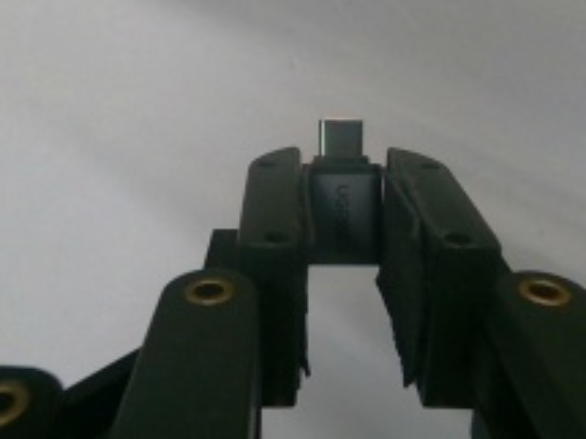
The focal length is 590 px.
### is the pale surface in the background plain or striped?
plain

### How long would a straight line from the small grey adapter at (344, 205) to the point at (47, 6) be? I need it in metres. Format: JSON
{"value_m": 0.186}

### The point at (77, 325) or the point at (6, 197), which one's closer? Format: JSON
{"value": "point at (77, 325)"}

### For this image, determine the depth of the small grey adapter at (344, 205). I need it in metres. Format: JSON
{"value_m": 0.098}

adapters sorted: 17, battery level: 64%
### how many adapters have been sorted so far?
17 adapters

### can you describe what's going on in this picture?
a black two-fingered gripper is holding a small dark grey adapter with a metal connector sticking out the top. the gripper's linkages have brass-coloured rings at the joints. behind it there's just a plain pale grey surface.

